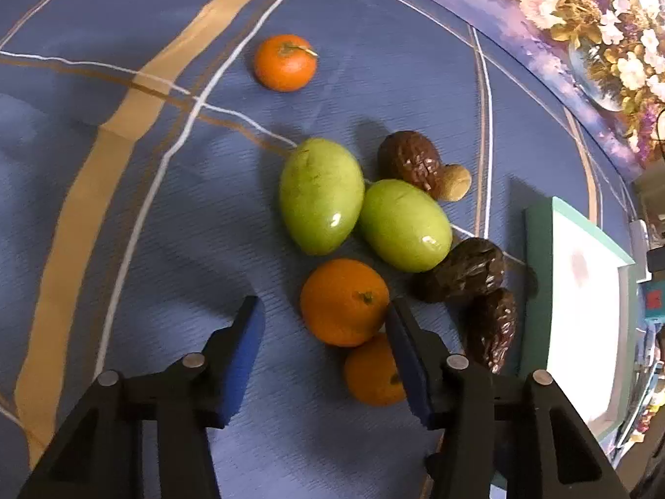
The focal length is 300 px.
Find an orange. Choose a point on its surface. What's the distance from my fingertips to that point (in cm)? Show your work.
Where the fingertips would meet: at (320, 301), depth: about 13.1 cm
Orange: at (345, 297), depth: about 11.5 cm
Forward = object depth - fingertip depth = 11.5 - 13.1 = -1.6 cm
Right of the fingertips: about 1.0 cm
Down from the fingertips: about -0.5 cm
Total distance = sqrt(forward^2 + right^2 + down^2) = sqrt((-1.6)^2 + 1.0^2 + (-0.5)^2) = 2.0 cm
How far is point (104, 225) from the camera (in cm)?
11.5
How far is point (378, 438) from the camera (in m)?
0.126
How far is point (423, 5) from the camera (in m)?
0.255
